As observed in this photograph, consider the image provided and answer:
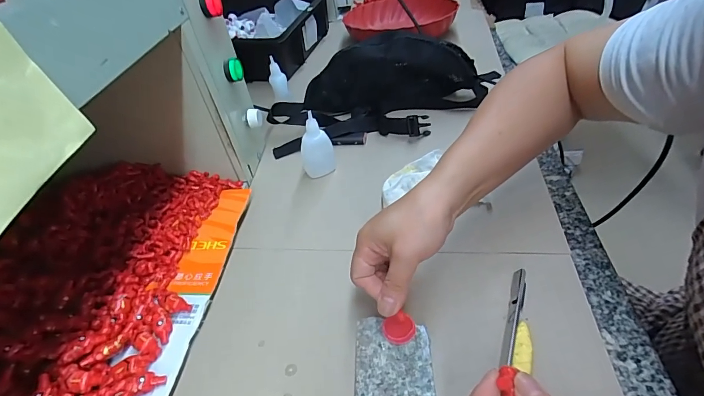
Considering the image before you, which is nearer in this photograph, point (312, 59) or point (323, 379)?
point (323, 379)

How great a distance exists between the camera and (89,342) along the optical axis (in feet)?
1.070

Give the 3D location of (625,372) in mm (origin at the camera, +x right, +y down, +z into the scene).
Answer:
(212, 136, 293)

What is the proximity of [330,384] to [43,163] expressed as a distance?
0.845 ft

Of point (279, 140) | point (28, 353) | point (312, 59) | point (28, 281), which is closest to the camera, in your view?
point (28, 353)

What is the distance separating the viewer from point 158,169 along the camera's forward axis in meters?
0.492

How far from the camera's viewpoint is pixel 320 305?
0.374 m

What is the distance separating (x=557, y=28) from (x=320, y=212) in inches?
56.78

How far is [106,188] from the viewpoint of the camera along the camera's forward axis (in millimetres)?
474

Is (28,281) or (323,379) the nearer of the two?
(323,379)

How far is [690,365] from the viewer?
31.5 centimetres

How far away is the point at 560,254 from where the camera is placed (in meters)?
0.380

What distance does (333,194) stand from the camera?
1.644 feet

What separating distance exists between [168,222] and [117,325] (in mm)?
135

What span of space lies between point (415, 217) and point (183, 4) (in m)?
0.305

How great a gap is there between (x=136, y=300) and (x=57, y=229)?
0.175m

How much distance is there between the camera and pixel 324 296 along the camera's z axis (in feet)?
1.251

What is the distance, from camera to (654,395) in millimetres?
278

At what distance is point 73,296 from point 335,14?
96.2cm

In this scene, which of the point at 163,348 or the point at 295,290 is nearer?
the point at 163,348

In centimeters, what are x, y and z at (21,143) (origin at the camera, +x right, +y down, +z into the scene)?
(-18.6, -3.1, 21.3)

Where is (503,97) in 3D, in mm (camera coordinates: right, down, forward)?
(143, -95, 356)

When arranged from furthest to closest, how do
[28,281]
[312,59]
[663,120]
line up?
[312,59] > [28,281] > [663,120]
